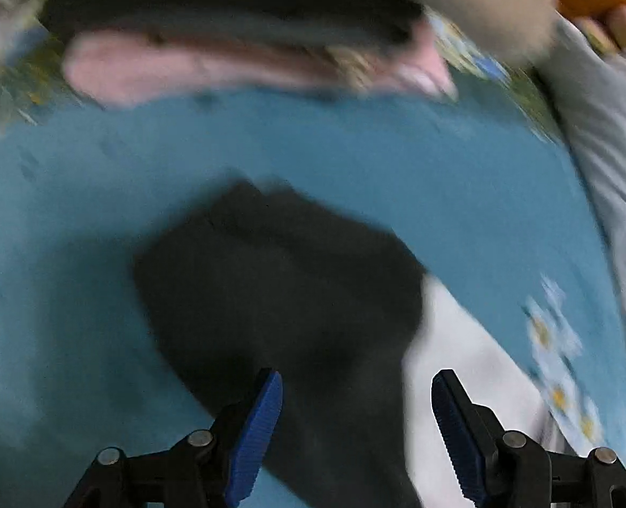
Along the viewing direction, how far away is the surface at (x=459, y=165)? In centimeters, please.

Roughly 25.2 cm from the viewpoint.

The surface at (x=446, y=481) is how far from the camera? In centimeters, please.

Maybe 15.5 cm.

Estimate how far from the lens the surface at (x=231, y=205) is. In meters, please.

About 0.177 m from the camera.

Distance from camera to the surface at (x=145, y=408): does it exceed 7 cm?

yes

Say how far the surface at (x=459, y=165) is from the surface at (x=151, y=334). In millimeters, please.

255 mm or so.

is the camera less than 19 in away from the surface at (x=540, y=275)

yes

